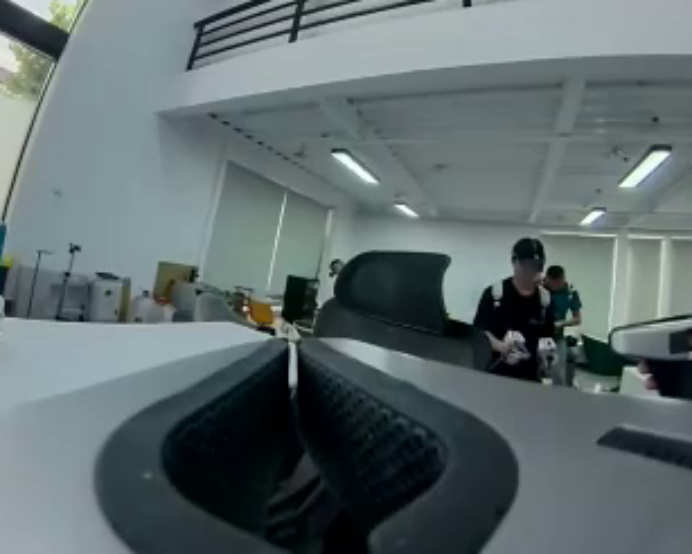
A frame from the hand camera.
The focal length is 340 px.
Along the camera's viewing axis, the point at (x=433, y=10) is 2.0 metres out.
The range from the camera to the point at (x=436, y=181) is 5.0 metres.
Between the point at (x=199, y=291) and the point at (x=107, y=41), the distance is 2.9 metres.
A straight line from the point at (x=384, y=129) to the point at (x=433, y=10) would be 1.5 metres long.
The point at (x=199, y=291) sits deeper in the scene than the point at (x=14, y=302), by 1.4 metres.
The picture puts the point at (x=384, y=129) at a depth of 3.4 metres.
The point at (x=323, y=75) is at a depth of 2.1 metres.
